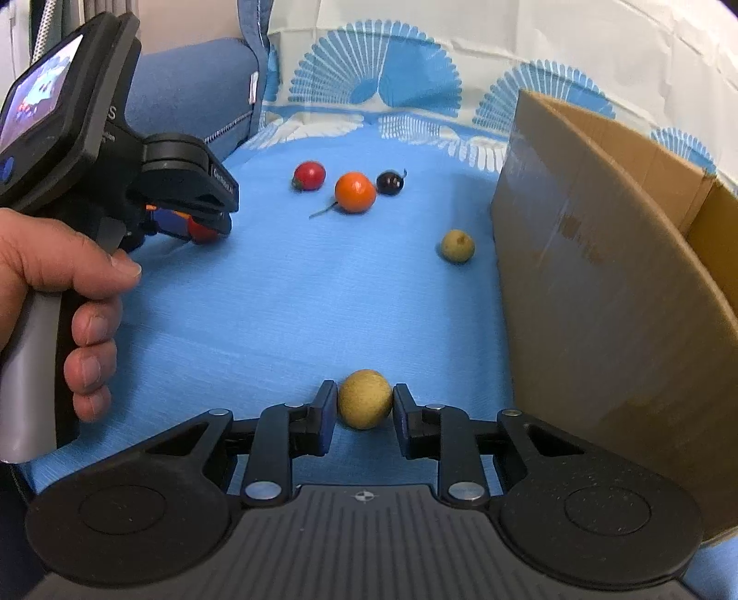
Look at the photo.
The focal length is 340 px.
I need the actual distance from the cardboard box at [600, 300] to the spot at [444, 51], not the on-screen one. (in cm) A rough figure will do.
51 cm
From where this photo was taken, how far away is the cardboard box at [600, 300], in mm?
117 mm
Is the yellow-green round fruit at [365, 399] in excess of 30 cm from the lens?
no
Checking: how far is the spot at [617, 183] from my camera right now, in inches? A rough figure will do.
4 in
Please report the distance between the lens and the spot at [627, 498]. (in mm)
44 mm
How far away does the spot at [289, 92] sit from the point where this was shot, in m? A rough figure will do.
0.48 m
